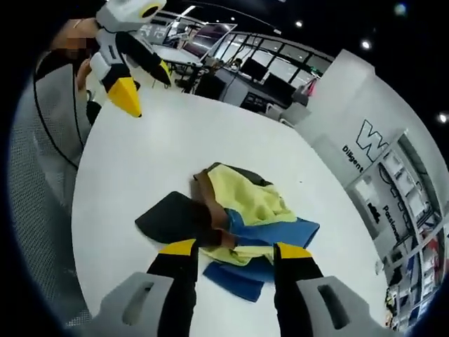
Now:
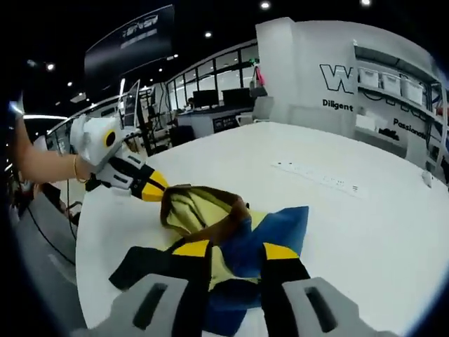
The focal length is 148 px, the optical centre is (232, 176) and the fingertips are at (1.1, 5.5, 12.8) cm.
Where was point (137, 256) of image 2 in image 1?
[172, 203]
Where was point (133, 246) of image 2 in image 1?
[174, 192]
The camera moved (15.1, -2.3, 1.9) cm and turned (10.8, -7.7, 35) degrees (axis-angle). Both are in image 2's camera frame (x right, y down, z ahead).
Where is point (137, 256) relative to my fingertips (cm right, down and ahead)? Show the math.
In image 1: (172, 203)
Lens distortion: too large to triangulate
Depth ≈ 17.2 cm
Right of the camera ≈ -15.0 cm
Down from the camera ≈ 12.7 cm
Offset = (right, down, depth) − fingertips = (-15.0, 12.7, 17.2) − (1.1, 5.5, 12.8) = (-16.1, 7.2, 4.4) cm
Is that point where the fingertips would close? no
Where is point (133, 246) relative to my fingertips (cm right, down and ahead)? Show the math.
In image 1: (174, 192)
Lens distortion: too large to triangulate
Depth ≈ 19.0 cm
Right of the camera ≈ -17.0 cm
Down from the camera ≈ 12.1 cm
Offset = (right, down, depth) − fingertips = (-17.0, 12.1, 19.0) − (1.1, 5.5, 12.8) = (-18.1, 6.6, 6.2) cm
Is that point where the fingertips would close? no
